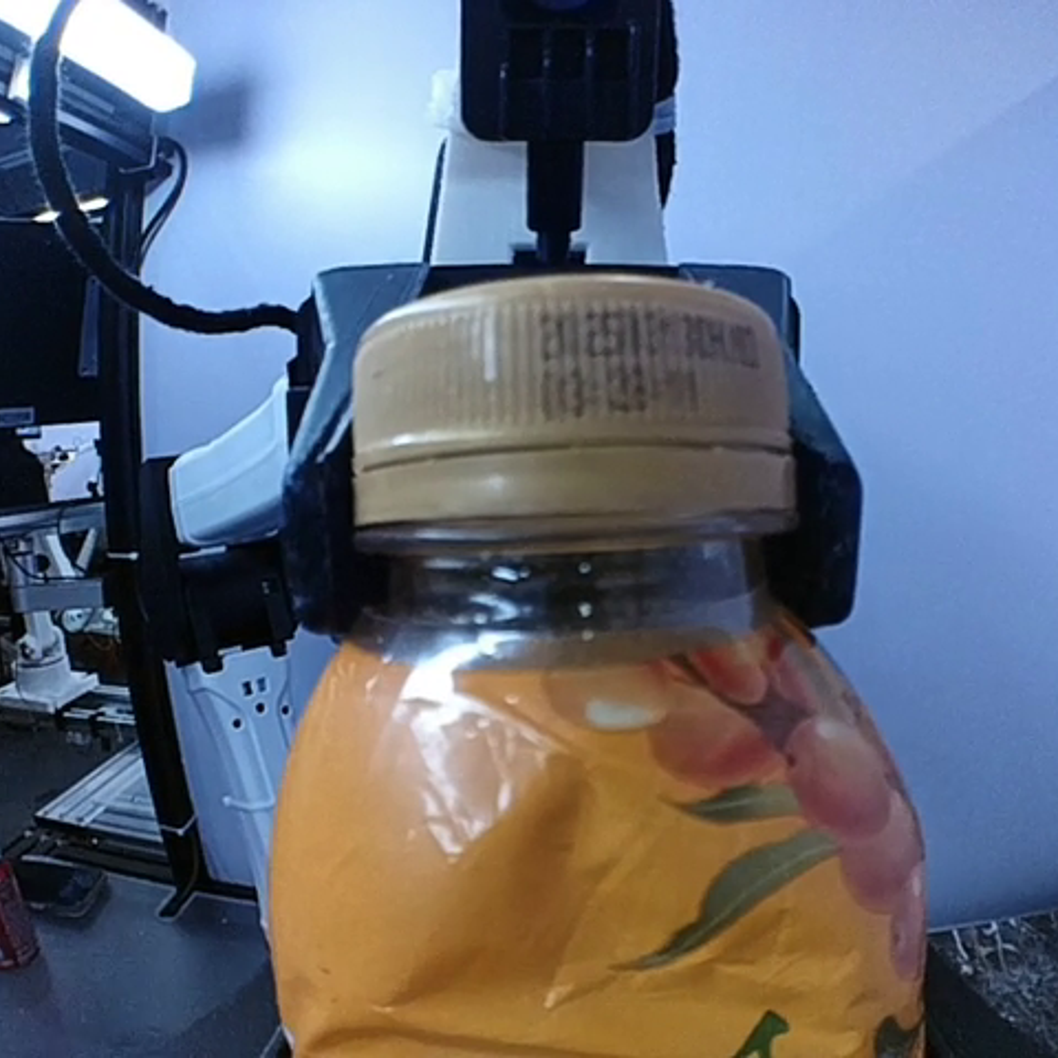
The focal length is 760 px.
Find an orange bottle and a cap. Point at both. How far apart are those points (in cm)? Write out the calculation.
Orange bottle: pixel (598, 816), depth ≈ 5.5 cm
Cap: pixel (534, 406), depth ≈ 5.8 cm
Offset in the image plane ≈ 3.2 cm
Depth offset = 5.8 - 5.5 = 0.3 cm
Total distance = √(offset in the image plane² + depth offset²) = √(3.2² + 0.3²) = 3.2 cm
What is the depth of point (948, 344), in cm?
57.6
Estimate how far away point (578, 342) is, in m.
0.059
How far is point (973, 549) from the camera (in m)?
0.601
